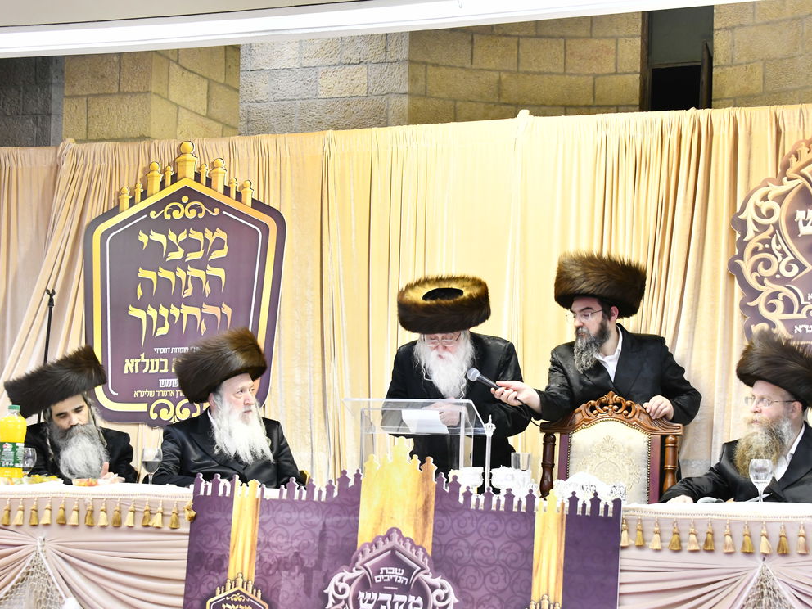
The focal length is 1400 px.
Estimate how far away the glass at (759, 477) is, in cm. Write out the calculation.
Opposite edges: (761, 458), (761, 501)
Physical span across the line of sight ≈ 15.1 cm
Span in the image = 501 - 458 = 43 px
Depth = focal length × physical span / span in the image = 1400 × 15.1 / 43 = 491.6 cm
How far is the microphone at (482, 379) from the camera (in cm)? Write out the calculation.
Opposite edges: (465, 374), (498, 386)
Physical span across the line of sight ≈ 13.3 cm
Span in the image = √((498 - 465)² + (386 - 374)²) = 35 px
Depth = focal length × physical span / span in the image = 1400 × 13.3 / 35 = 532.0 cm
